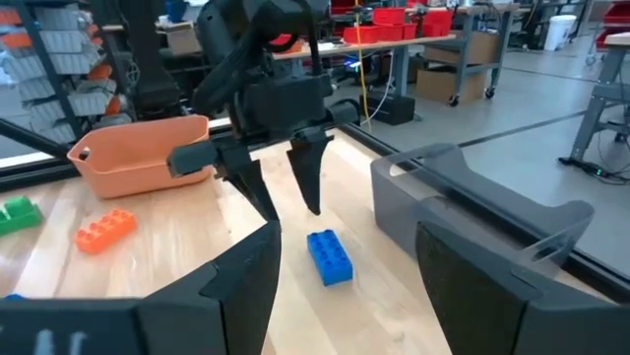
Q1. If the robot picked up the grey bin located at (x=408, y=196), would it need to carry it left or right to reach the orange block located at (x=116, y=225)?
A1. Left.

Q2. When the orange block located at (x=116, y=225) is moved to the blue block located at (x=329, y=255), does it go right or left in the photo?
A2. Right.

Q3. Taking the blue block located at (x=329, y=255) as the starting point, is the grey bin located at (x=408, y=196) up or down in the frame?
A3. Up.

